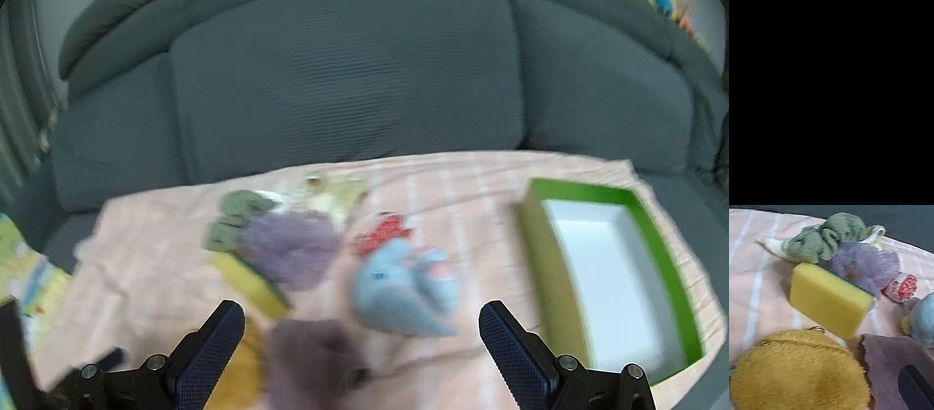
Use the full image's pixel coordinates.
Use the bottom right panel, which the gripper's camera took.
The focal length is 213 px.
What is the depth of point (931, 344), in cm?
24.9
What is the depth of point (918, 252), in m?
0.478
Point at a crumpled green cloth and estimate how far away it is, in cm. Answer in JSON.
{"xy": [825, 237], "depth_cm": 23.4}
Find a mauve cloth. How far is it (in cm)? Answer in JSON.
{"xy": [891, 374], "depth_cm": 20.4}
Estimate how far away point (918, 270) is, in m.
0.420
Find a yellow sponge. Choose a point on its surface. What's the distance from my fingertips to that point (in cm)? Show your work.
Where the fingertips would meet: pixel (810, 363), depth: about 13.1 cm
Yellow sponge: pixel (830, 300), depth: about 23.6 cm
Forward = object depth - fingertip depth = 23.6 - 13.1 = 10.5 cm
Right of the fingertips: about 2.2 cm
Down from the fingertips: about -4.3 cm
Straight-line distance = sqrt(forward^2 + right^2 + down^2) = sqrt(10.5^2 + 2.2^2 + (-4.3)^2) = 11.6 cm
